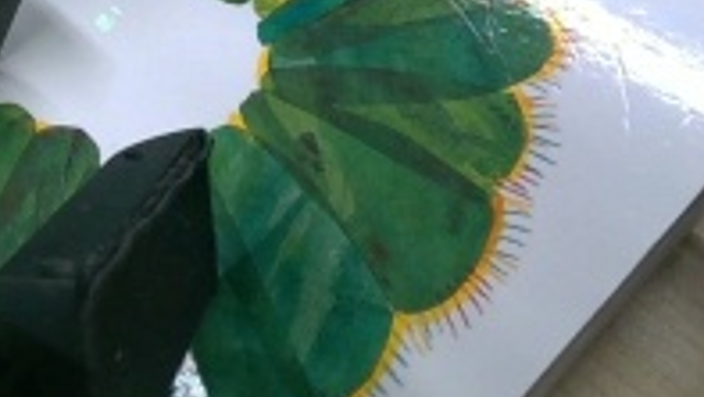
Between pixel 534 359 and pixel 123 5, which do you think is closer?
pixel 534 359

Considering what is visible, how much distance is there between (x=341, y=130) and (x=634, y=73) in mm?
42

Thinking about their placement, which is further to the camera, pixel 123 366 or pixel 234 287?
pixel 234 287

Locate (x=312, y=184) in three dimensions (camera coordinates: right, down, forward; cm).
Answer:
(-0.5, -0.2, 11.0)

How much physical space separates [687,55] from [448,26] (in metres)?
0.03

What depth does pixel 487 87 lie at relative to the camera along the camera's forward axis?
108 millimetres

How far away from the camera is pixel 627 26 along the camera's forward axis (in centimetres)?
10.7

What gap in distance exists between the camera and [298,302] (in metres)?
0.10

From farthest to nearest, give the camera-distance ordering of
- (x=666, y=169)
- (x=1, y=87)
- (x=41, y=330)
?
(x=1, y=87), (x=666, y=169), (x=41, y=330)

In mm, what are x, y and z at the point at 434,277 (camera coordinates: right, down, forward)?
(11, 10, 100)

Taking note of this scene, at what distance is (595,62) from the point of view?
0.348ft

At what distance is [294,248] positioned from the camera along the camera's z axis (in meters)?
0.11

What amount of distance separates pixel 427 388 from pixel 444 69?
4.5 centimetres

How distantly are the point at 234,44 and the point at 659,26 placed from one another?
0.213 feet

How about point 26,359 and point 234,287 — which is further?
point 234,287

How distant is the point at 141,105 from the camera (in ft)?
0.41

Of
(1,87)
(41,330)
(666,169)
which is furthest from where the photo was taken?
(1,87)

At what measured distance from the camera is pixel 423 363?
0.10m

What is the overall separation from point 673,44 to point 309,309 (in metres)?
0.06

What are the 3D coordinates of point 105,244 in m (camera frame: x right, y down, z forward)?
(-0.020, 0.004, 0.064)

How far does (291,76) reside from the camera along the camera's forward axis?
118 millimetres

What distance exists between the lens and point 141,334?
71 mm
